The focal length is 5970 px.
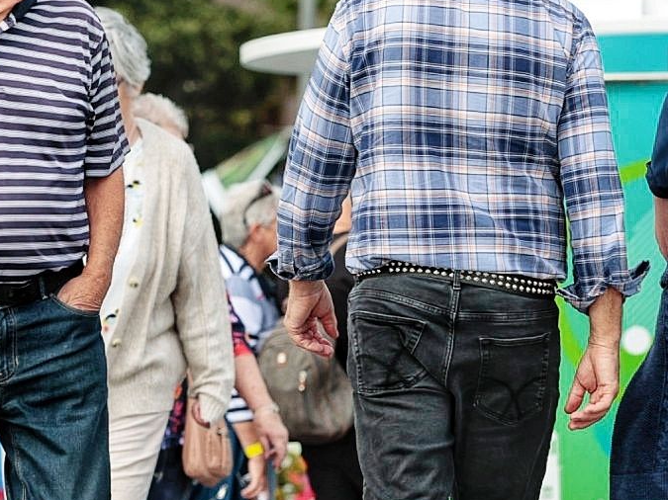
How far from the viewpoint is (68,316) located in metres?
12.9

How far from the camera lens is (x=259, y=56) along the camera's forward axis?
74.0 ft

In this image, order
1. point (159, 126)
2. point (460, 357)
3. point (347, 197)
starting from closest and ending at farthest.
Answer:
1. point (460, 357)
2. point (347, 197)
3. point (159, 126)

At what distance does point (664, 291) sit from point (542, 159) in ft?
2.12

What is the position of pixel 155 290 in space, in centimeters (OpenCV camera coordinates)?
(-49, 11, 1657)

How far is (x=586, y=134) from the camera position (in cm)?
1230

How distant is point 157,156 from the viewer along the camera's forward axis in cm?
1679

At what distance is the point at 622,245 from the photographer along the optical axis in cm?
1221

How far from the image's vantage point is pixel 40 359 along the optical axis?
41.9 ft

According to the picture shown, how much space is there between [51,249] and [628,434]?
129 cm

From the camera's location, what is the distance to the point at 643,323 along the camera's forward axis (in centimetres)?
1882

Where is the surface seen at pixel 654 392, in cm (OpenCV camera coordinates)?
(68, 30, 1272)

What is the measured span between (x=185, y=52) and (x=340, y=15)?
61.4 m

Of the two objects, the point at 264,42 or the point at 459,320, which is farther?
the point at 264,42

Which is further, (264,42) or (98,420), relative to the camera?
(264,42)

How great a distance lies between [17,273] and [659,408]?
1396 mm

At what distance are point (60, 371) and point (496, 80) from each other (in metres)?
1.26

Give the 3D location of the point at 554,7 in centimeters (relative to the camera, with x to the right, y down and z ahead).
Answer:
(46, -51, 1245)

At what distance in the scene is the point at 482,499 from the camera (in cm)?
1228

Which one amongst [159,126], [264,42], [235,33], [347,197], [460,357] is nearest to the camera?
[460,357]

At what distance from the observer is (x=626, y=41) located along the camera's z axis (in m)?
19.2

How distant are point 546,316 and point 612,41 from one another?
6985 mm

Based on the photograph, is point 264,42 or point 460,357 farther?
point 264,42
